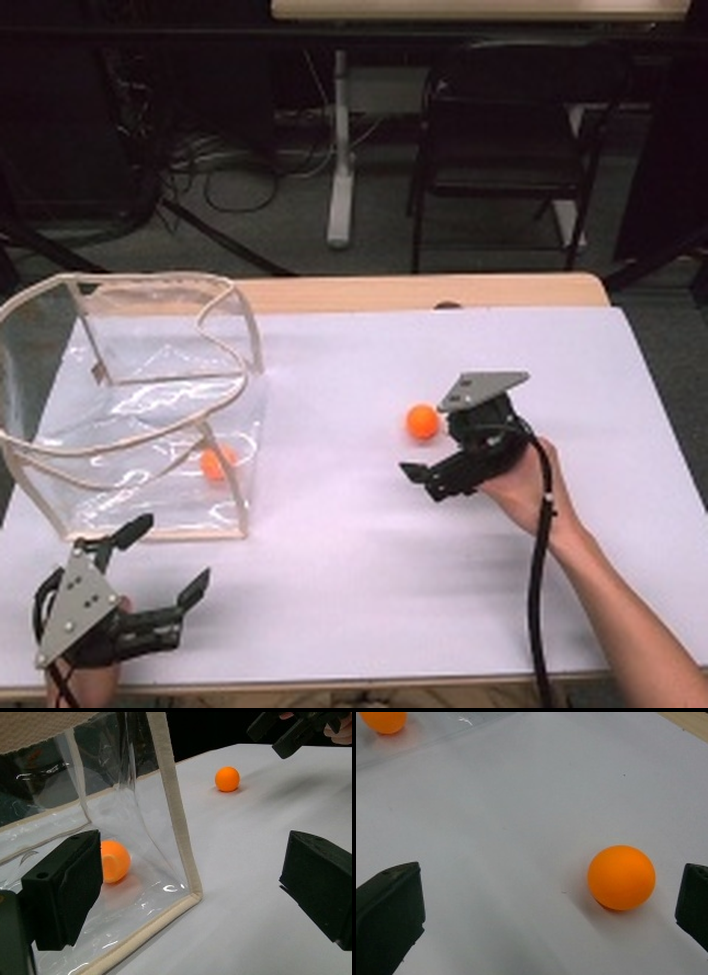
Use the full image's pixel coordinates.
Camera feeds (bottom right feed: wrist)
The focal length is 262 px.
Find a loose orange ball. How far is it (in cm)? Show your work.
Position in the image: (623, 875)
Endpoints: (587, 878), (655, 878)
Apparent span = 655 - 587 = 68 px
True span ≈ 3.9 cm
Distance = focal length × true span / apparent span = 262 × 3.9 / 68 = 15.0 cm
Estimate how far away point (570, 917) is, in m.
0.17
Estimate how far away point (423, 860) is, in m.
0.18
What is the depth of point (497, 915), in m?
0.16
